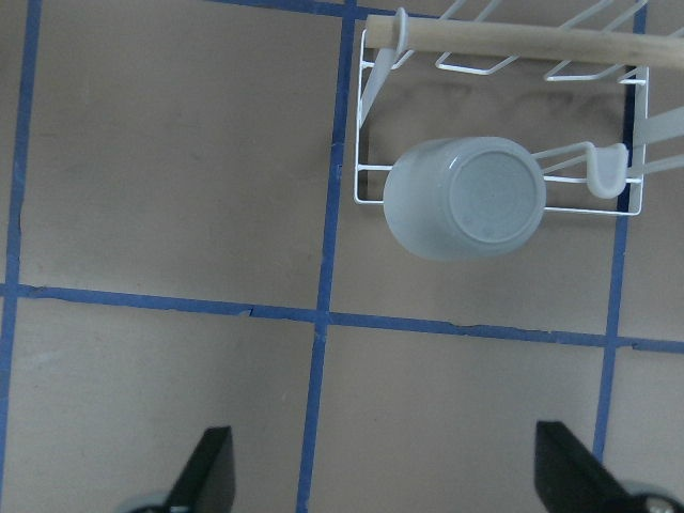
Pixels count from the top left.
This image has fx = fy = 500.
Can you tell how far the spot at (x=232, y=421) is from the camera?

The distance between the lens and the spot at (x=232, y=421) is 39.1 cm.

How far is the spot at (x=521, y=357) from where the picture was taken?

The scene depth at the spot at (x=521, y=357) is 40.3 cm.

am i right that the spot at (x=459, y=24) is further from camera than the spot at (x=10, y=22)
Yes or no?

no

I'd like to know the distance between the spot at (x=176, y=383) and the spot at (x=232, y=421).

The direct distance between the spot at (x=176, y=383) and the spot at (x=232, y=421) works out to 5.3 cm.

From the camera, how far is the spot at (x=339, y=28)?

The z-distance from the camera to the spot at (x=339, y=28) is 38.3 cm.

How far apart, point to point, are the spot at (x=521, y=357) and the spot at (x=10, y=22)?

The direct distance between the spot at (x=521, y=357) and the spot at (x=10, y=22) works out to 47.2 cm.

